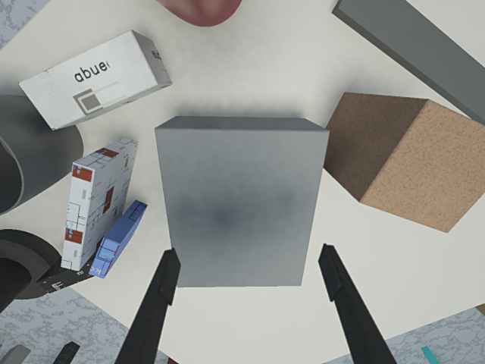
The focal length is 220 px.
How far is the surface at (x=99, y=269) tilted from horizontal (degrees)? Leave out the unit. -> 0
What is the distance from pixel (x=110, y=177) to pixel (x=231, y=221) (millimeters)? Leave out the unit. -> 100
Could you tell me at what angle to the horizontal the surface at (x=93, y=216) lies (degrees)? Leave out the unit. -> 90
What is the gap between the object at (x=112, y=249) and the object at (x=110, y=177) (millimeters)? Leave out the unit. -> 5
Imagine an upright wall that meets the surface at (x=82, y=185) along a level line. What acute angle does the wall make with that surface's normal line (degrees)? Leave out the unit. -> 0
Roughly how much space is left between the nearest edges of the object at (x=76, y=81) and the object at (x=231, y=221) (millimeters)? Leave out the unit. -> 24
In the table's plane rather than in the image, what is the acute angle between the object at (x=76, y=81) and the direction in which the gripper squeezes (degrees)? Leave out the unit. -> 18
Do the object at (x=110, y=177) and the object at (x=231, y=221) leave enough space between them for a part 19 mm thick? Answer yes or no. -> yes
